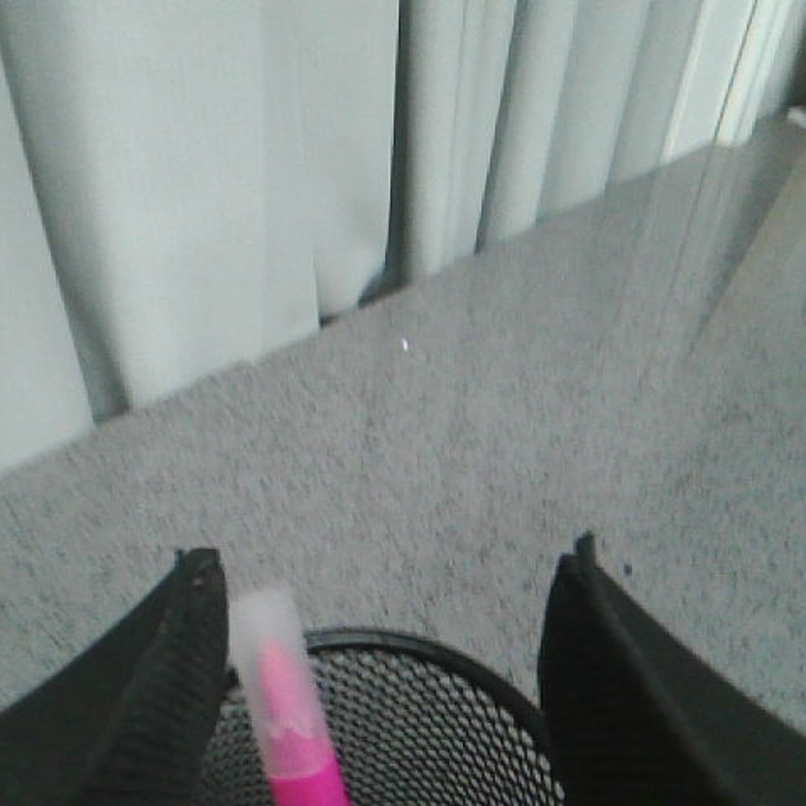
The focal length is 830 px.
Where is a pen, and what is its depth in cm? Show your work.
Position in the image: (284, 700)
Endpoints: (250, 714), (318, 695)
Apparent span = √((318 - 250)² + (714 - 695)²) = 71 px
True span ≈ 1.4 cm
Distance = focal length · true span / apparent span = 830 · 1.4 / 71 = 16.4 cm
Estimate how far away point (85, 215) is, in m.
0.359
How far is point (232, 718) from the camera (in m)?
0.174
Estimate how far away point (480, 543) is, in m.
0.353
